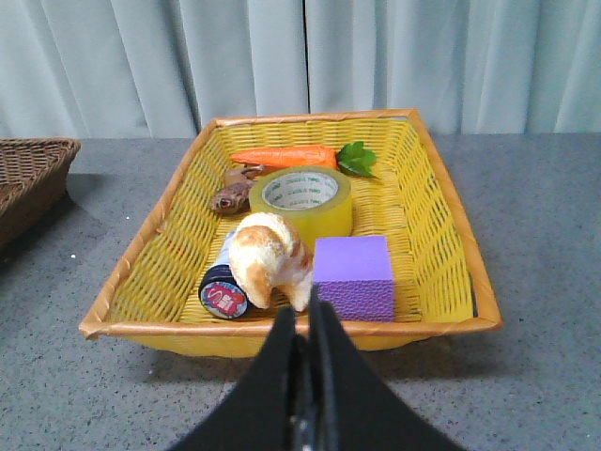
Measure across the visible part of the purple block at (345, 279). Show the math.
Actual span ≈ 5.8 cm
Edge pixels: (314, 279), (392, 279)
Span in pixels = 392 - 314 = 78 px
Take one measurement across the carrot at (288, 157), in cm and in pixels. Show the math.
Actual span ≈ 13.6 cm
Edge pixels: (232, 160), (335, 156)
Span in pixels = √((335 - 232)² + (160 - 156)²) = 103 px
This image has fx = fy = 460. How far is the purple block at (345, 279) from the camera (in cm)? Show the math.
Depth = focal length × actual span / span in pixels = 460 × 5.8 / 78 = 34.2 cm
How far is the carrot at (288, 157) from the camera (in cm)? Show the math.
Depth = focal length × actual span / span in pixels = 460 × 13.6 / 103 = 60.7 cm
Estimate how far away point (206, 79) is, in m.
0.737
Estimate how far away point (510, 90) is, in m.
0.687
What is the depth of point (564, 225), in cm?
50.9
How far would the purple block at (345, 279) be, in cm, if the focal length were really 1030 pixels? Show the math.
Depth = focal length × actual span / span in pixels = 1030 × 5.8 / 78 = 76.6 cm
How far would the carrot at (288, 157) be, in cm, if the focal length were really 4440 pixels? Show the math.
Depth = focal length × actual span / span in pixels = 4440 × 13.6 / 103 = 586.3 cm
